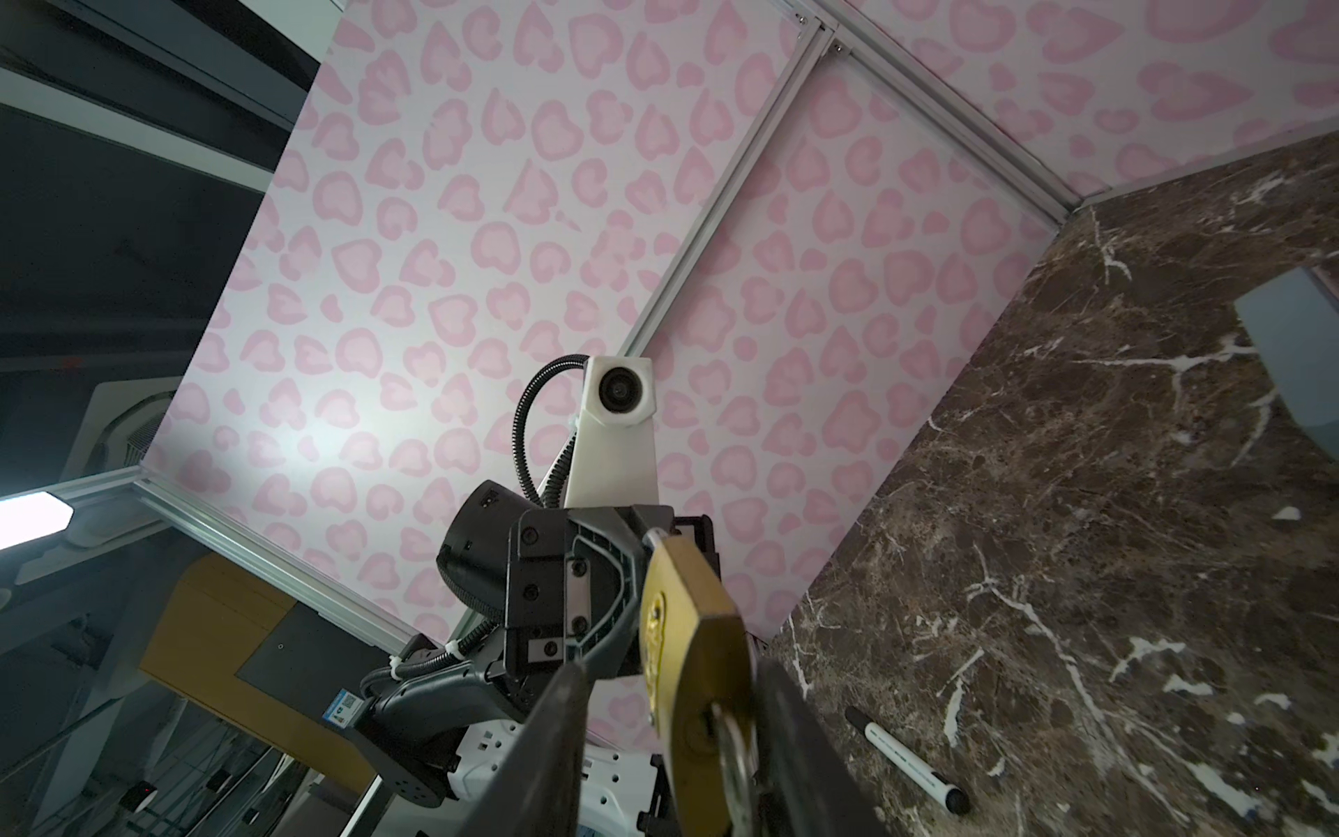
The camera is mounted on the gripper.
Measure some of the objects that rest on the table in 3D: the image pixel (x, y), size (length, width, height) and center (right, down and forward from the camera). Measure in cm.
- white marker pen: [950, 796], [12.3, 1.6, 1.5], [19.7, 26.7, 39.5] cm

